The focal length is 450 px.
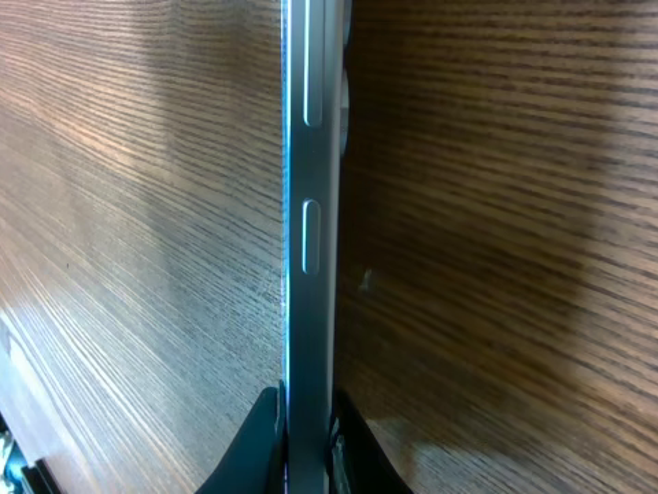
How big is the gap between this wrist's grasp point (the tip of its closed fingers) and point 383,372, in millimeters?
36

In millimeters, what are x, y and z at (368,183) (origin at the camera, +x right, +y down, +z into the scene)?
(10, -17, 116)

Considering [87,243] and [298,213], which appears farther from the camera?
[87,243]

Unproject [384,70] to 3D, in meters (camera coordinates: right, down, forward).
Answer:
(0.013, -0.042, 0.107)

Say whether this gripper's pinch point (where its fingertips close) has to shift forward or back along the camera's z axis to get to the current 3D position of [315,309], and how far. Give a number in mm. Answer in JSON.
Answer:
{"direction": "back", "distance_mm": 27}

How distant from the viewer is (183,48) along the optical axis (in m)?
0.16

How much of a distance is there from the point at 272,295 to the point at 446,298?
0.208 ft

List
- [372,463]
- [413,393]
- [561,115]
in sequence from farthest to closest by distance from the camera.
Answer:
[413,393] > [561,115] > [372,463]

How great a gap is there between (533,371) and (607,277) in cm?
2.6

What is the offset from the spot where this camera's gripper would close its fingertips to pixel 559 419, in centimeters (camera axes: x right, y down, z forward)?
(5.4, 0.2, 0.2)

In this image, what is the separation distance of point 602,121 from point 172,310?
0.572 ft

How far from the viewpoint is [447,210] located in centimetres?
10.4

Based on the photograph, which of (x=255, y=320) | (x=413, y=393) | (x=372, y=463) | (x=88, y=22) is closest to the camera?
(x=372, y=463)

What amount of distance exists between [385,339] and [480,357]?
2.6 cm

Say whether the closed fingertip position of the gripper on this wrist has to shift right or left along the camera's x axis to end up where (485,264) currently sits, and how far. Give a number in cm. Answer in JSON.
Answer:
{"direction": "right", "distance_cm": 3.9}

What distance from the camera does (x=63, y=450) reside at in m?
0.37

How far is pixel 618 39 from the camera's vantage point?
0.255 feet

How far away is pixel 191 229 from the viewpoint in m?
0.17

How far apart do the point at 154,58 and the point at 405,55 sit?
4.45 inches

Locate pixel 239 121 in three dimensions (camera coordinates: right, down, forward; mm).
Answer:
(-30, -41, 145)

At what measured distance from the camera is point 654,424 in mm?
85

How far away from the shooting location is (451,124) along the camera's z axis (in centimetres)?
9.9

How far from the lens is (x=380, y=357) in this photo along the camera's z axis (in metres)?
0.12

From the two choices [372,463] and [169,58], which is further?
[169,58]

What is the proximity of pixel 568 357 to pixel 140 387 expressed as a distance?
21.6 centimetres

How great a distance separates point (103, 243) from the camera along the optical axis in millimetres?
234
